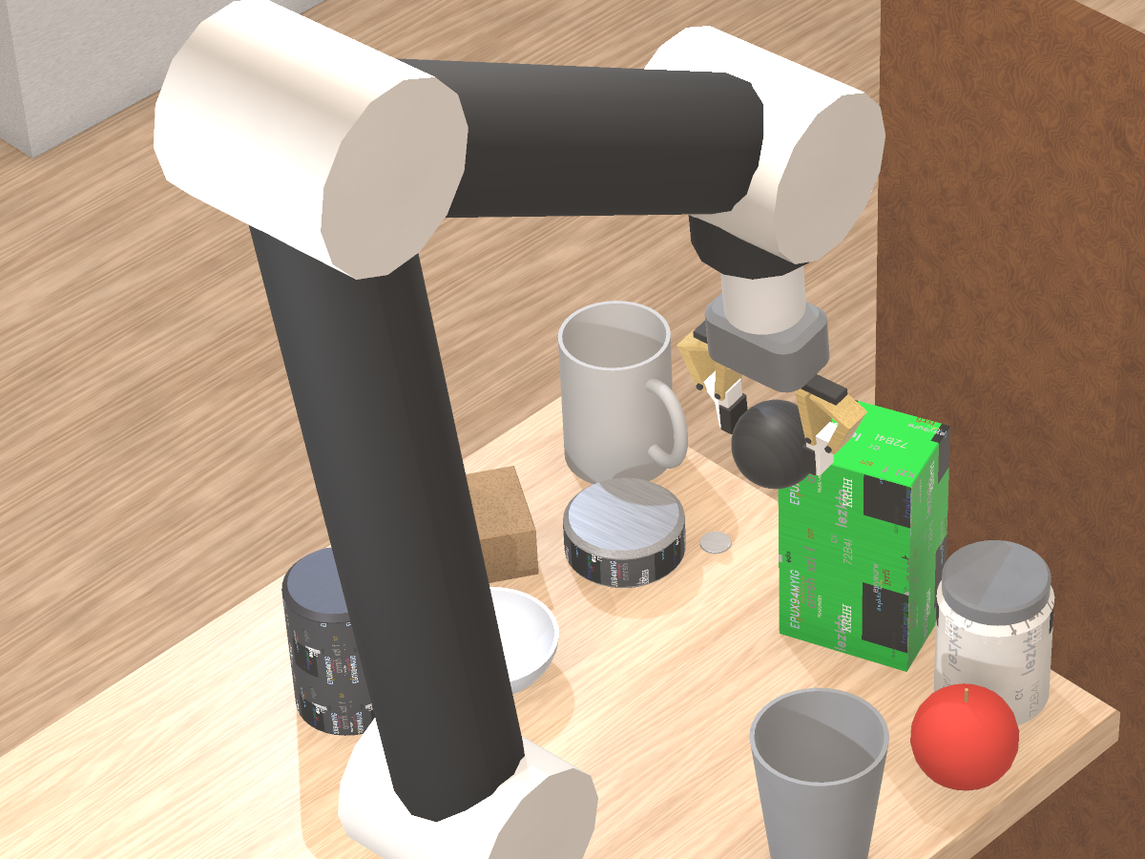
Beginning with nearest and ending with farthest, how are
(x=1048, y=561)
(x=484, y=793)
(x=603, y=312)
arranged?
(x=484, y=793) → (x=603, y=312) → (x=1048, y=561)

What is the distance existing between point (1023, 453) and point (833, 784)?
755mm

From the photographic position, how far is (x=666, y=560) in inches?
99.22

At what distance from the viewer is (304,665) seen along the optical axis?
7.850ft

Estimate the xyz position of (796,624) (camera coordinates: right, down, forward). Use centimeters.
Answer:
(15.2, 13.2, 247.1)

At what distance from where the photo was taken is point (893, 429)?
239.0cm

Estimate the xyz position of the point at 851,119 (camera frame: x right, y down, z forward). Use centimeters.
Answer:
(16.1, -17.8, 209.7)

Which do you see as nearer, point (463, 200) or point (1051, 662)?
point (463, 200)

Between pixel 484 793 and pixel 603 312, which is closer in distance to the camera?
pixel 484 793

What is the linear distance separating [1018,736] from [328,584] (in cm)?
45.8

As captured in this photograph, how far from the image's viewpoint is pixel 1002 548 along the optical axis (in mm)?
2380

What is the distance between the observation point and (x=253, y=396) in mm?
3879

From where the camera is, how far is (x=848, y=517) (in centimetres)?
238.7

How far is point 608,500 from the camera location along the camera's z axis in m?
2.546

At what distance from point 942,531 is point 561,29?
2051mm

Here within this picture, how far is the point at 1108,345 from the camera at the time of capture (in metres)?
2.776

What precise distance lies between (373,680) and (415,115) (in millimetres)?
419
